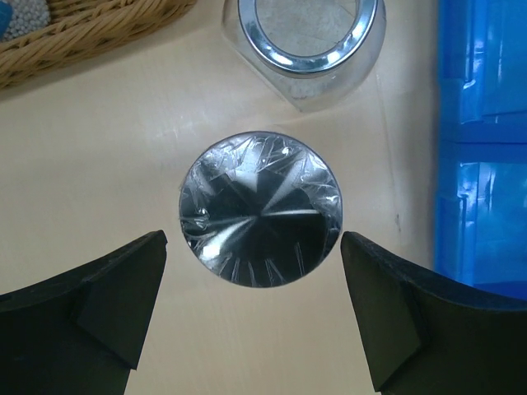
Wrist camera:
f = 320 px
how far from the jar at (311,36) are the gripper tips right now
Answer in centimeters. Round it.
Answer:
Approximately 18 centimeters.
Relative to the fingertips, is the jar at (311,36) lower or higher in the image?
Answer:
Higher.
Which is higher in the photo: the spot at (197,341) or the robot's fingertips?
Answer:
The robot's fingertips.
